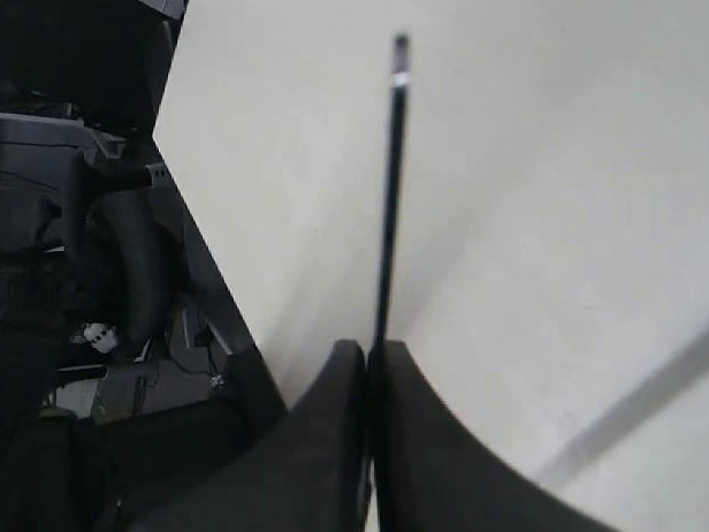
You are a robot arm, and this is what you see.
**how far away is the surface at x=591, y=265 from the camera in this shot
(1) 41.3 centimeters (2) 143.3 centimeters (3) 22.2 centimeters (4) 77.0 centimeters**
3

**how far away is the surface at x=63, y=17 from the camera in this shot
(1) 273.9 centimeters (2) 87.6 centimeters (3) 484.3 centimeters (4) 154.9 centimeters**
2

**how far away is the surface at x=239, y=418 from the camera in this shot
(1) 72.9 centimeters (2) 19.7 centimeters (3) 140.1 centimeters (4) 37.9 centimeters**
4

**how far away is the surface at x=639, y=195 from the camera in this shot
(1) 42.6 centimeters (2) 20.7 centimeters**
2

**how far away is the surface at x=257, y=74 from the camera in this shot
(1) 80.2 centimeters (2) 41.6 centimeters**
2

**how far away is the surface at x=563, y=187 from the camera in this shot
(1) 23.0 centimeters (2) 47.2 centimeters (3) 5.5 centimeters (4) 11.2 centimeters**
1

